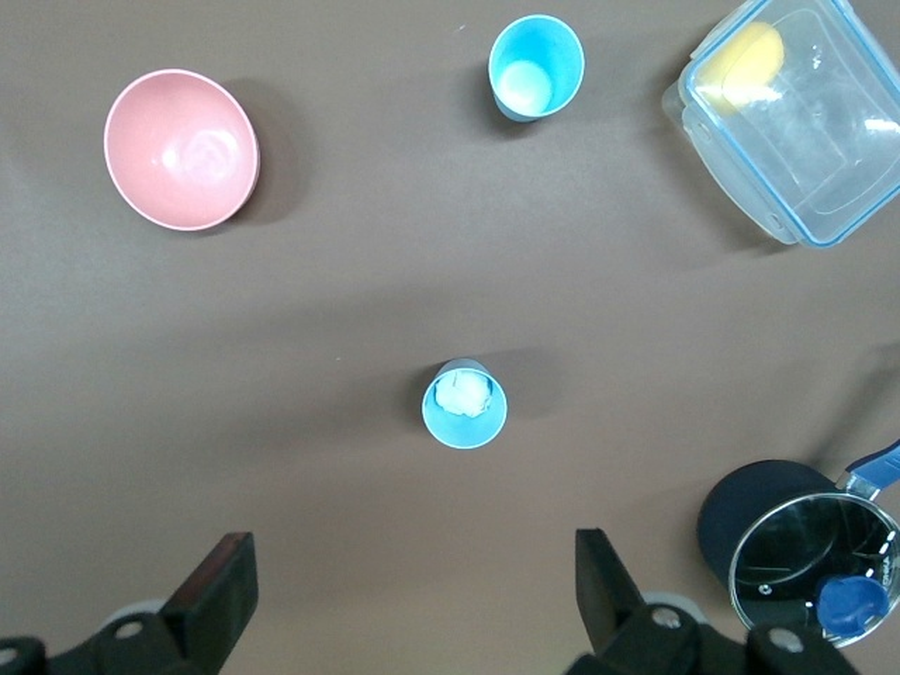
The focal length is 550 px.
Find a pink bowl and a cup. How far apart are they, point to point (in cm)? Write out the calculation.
Pink bowl: at (179, 139), depth ≈ 51.3 cm
Cup: at (464, 404), depth ≈ 56.2 cm
Gap across the image ≈ 37.4 cm
Depth gap = 56.2 − 51.3 = 4.9 cm
Total distance = √(gap across the image² + depth gap²) = √(37.4² + 4.9²) = 37.7 cm
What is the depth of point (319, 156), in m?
0.53
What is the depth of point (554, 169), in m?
0.53
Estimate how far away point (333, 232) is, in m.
0.54
